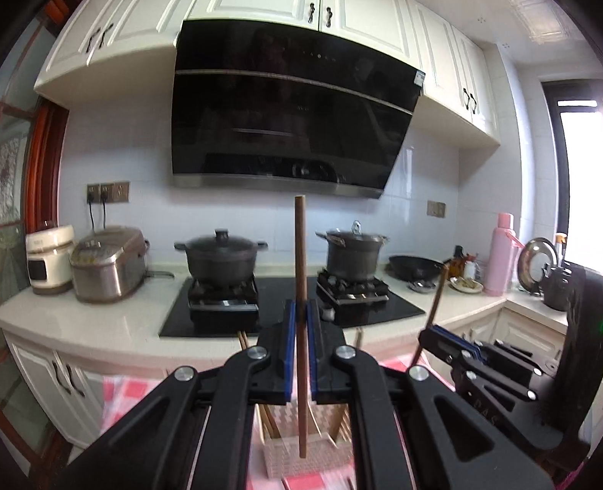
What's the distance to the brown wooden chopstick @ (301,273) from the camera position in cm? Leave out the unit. 12.6
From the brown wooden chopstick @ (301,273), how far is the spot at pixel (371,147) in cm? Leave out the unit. 89.2
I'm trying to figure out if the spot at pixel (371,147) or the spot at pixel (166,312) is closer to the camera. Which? spot at pixel (166,312)
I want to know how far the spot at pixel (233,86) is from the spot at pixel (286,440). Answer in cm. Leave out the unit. 86.9
